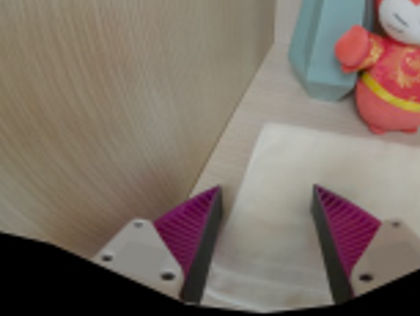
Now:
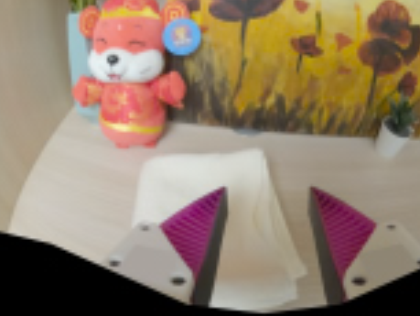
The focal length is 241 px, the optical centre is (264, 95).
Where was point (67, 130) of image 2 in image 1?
[266, 105]
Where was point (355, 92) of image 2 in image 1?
out of view
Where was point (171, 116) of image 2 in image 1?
hidden
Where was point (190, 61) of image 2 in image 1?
out of view
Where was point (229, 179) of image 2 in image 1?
out of view
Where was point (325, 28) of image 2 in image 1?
out of view
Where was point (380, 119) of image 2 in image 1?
out of view
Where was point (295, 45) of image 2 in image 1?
out of view
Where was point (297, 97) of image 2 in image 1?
out of view
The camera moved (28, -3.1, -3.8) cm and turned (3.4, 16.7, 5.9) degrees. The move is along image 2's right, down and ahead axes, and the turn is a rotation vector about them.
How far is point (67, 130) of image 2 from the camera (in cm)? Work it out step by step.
Match in image 1: (266, 105)
Lens distortion: too large to triangulate
Estimated depth: about 32.2 cm
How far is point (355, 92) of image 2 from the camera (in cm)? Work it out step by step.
Match in image 1: out of view, so can't triangulate
Estimated depth: about 36.6 cm
